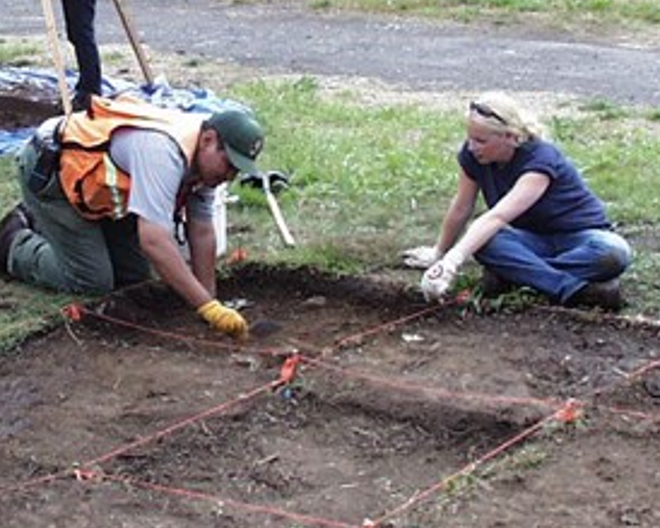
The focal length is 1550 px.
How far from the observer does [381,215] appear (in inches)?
309

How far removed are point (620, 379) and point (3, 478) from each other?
2.23 m

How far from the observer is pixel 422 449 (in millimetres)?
5190

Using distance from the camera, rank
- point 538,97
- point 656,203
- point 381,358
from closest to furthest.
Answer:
1. point 381,358
2. point 656,203
3. point 538,97

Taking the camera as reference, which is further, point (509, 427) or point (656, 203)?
point (656, 203)

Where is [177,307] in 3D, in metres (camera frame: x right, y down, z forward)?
(-0.65, 0.18, 6.59)

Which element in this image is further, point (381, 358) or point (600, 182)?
point (600, 182)

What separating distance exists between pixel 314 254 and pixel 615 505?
2.75 meters

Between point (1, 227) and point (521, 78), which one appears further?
point (521, 78)

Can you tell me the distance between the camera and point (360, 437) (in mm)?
5275

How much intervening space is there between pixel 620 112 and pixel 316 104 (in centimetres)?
202

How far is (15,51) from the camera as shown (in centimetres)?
1320

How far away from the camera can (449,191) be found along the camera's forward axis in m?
8.22

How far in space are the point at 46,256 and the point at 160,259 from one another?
0.92m

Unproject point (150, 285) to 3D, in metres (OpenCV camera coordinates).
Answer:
(-0.78, 0.09, 6.75)

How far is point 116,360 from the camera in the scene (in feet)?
19.7

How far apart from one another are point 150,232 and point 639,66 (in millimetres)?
7250

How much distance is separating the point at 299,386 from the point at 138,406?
59cm

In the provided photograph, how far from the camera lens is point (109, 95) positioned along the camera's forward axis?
10214 mm

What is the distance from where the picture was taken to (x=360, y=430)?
533cm

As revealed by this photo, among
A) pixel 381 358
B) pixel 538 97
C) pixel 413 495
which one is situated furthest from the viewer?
pixel 538 97

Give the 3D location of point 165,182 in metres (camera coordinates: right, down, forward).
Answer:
(-0.64, -0.32, 5.98)

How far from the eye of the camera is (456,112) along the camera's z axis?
10463 mm
